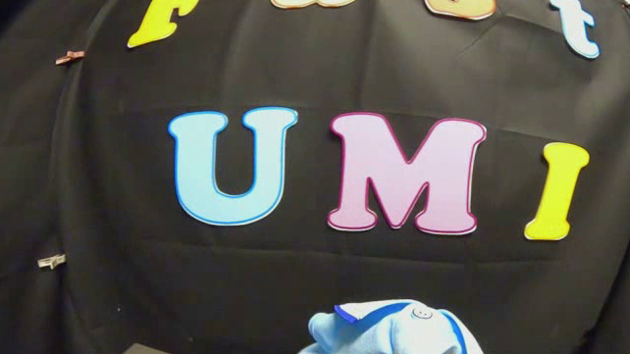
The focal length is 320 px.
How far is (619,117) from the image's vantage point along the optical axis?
24.33 inches

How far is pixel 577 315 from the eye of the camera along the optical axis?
0.657 m

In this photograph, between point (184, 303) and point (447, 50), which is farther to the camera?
point (184, 303)

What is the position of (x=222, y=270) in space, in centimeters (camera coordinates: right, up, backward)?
(-26.1, -26.8, -80.9)

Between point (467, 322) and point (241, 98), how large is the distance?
0.903m

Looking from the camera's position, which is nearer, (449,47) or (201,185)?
(449,47)

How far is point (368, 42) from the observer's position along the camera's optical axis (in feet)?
2.376

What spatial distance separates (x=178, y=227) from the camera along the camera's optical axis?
32.24 inches

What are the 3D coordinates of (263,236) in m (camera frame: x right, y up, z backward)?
(-0.133, -0.164, -0.788)

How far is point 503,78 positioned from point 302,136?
0.523m

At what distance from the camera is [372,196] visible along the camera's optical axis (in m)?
0.746

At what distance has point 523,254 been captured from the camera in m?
0.690

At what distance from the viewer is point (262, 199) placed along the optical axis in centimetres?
78.1

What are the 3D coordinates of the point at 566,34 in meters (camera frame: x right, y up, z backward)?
(0.656, 0.531, -0.635)

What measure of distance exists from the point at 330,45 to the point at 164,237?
27.96 inches

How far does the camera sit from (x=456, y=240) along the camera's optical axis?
719mm

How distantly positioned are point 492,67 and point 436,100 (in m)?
0.188

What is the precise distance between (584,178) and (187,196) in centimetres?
106.8

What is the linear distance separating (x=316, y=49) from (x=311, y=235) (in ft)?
1.717

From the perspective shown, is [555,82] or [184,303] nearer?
[555,82]

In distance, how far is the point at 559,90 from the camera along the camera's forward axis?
2.140 feet
